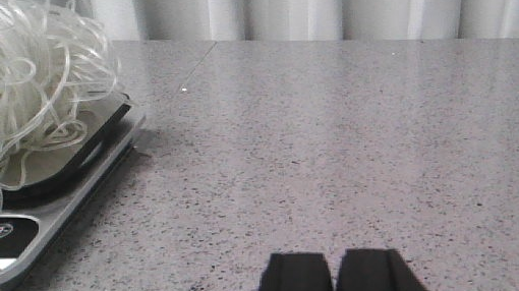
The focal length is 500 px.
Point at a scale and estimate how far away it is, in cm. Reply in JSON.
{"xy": [64, 175], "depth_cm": 27.3}
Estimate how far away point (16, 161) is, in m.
0.283
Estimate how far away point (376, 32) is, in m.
0.698
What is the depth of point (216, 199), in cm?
31.0
